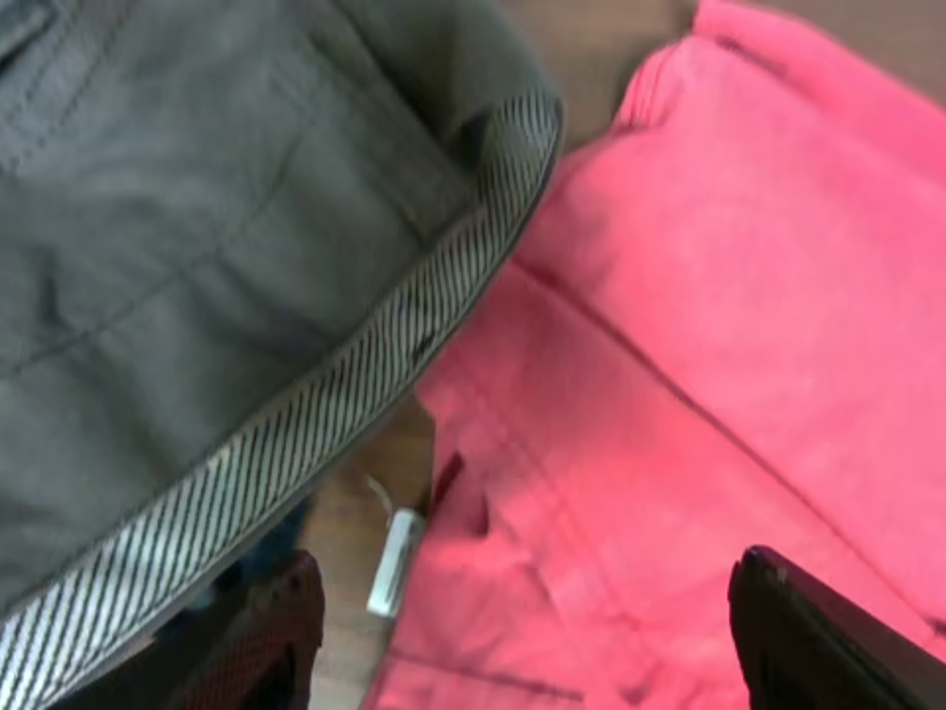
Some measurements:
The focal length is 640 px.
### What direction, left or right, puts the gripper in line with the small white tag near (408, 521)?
Left.

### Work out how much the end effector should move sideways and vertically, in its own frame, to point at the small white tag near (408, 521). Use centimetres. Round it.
Left by 4 centimetres; down by 7 centimetres.

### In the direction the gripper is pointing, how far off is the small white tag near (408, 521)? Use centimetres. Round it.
9 centimetres.

